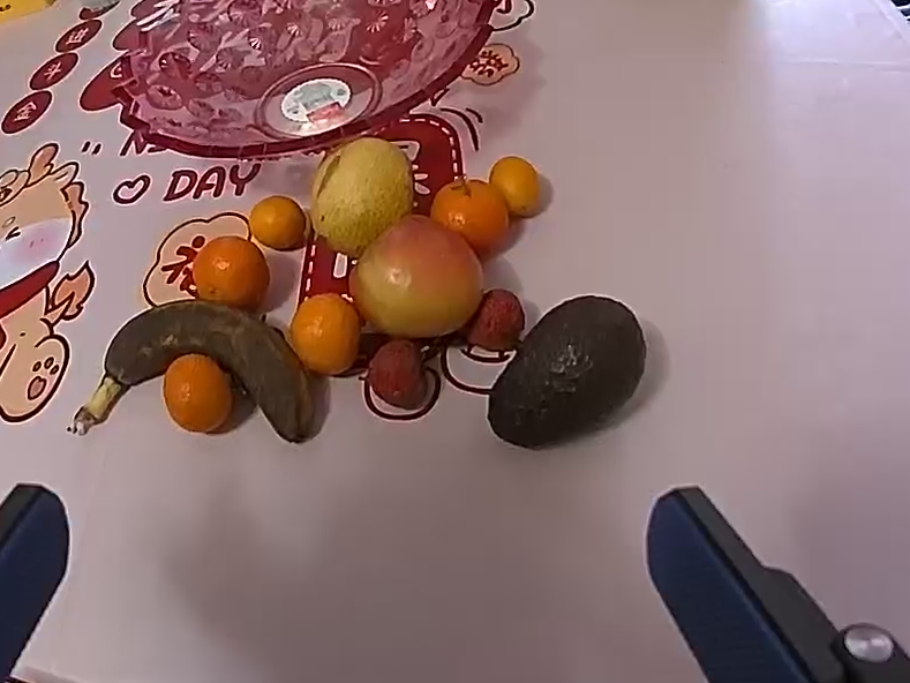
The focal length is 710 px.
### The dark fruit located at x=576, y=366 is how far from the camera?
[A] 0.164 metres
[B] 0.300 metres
B

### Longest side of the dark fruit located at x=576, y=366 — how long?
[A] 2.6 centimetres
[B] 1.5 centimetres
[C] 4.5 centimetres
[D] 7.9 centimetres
D

